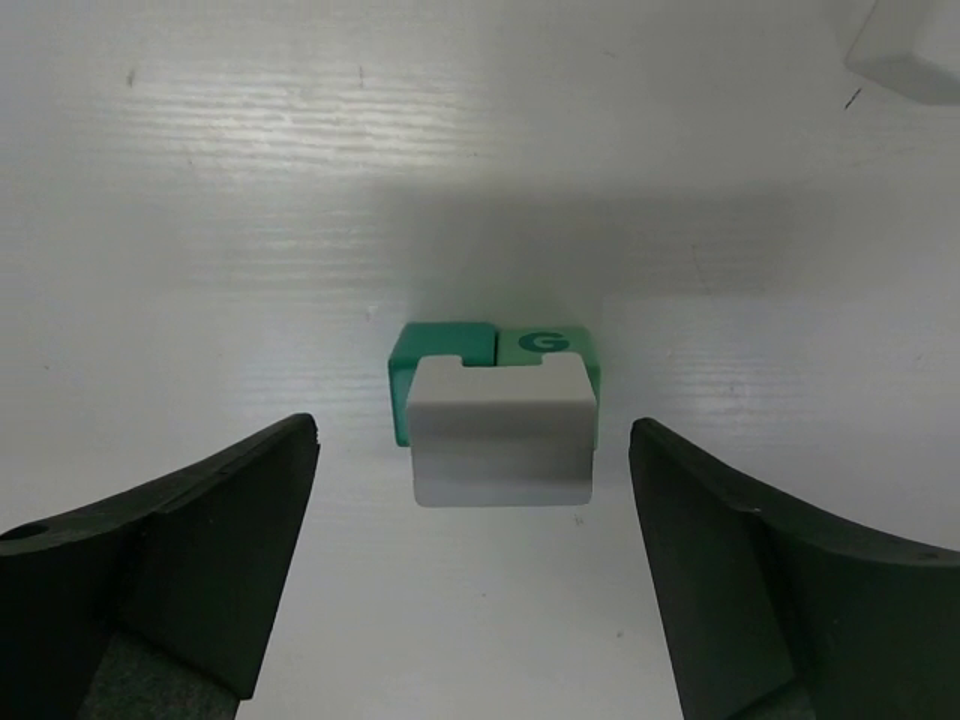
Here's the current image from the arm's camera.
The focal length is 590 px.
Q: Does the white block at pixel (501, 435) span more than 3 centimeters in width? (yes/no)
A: yes
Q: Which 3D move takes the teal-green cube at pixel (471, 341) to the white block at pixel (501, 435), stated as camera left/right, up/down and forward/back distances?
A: right: 0.8 centimeters, down: 2.3 centimeters and back: 3.7 centimeters
